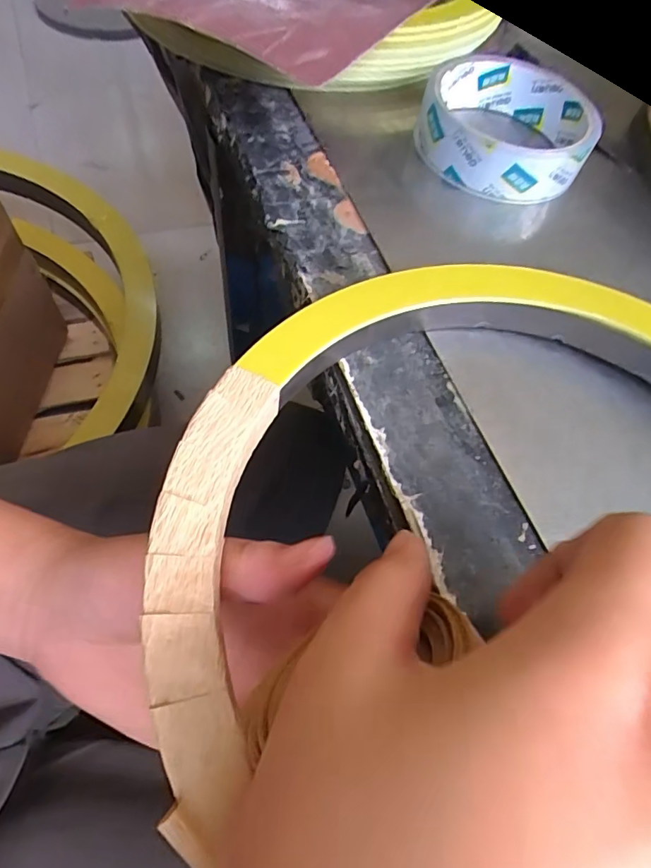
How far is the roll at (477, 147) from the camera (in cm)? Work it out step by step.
Opposite edges: (413, 131), (602, 131)
Physical span ≈ 9.7 cm
Span in pixels = 602 − 413 = 189 px
Focal length ≈ 510 px
Distance from the camera = focal length × physical span ÷ span in pixels = 510 × 9.7 ÷ 189 = 26.2 cm
